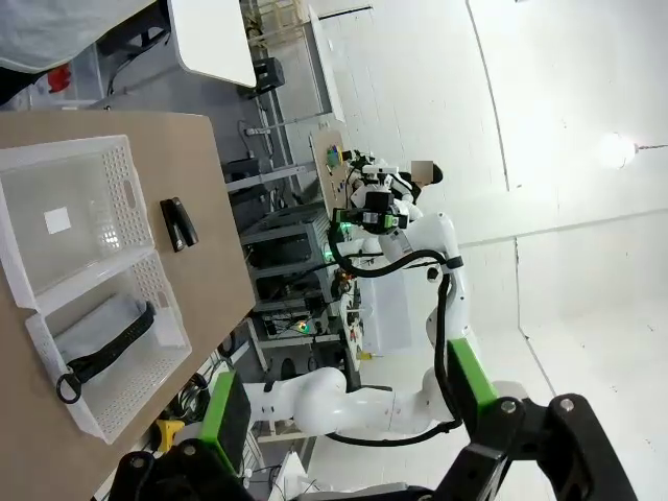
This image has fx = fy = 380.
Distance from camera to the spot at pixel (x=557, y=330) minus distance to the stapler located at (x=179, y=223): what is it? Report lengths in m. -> About 2.62 metres further away.
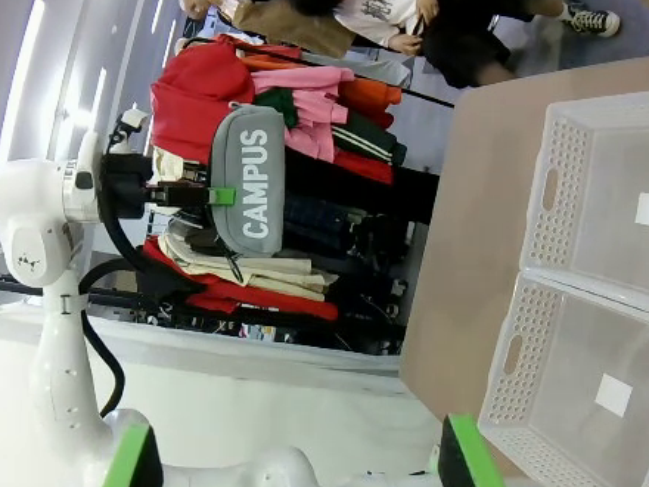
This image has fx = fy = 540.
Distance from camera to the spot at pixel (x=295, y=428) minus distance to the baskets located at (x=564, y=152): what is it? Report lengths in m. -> About 1.36 metres further away.
